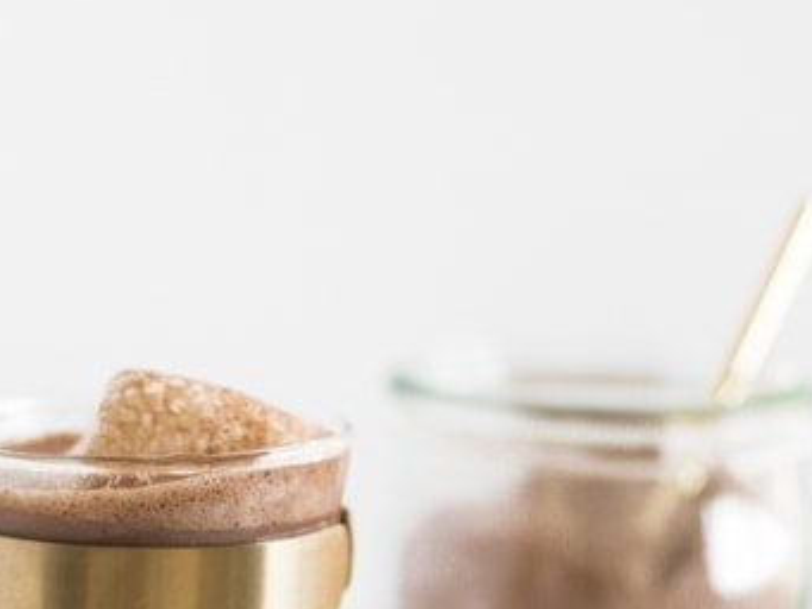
The glass jar at pixel [596, 581] is how far from the camera? Give it in centimeters. Leave out the unit.
Answer: 76.8
closest to cam between the gold spoon at pixel [741, 365] and the marshmallow at pixel [184, 419]?
Answer: marshmallow
Distance to the jar rim at pixel [594, 396] exceeds distance to the gold band on mug at pixel [70, 600] by how much? Give it in centimeters. Leave out the unit.
Answer: 18.4
The point at [394, 132] is how far from the gold band on mug at pixel [70, 600]? Give it in centimeters. Leave out the unit.
Answer: 29.5
Find the distance between the point at [194, 32] and the camera. Give it in centimeters. Leave out the unit.
Answer: 90.7
What's the z-distance of the point at [746, 58] from the camera? Give it in centimeters. Leave out the unit.
Answer: 91.5
What's the depth of the point at [408, 303] in this frame? Give it in centimeters. Leave out the unit.
Answer: 92.1
Let me know the depth of the point at [394, 132]. Give it in centimeters. Leave out the unit.
Answer: 91.3
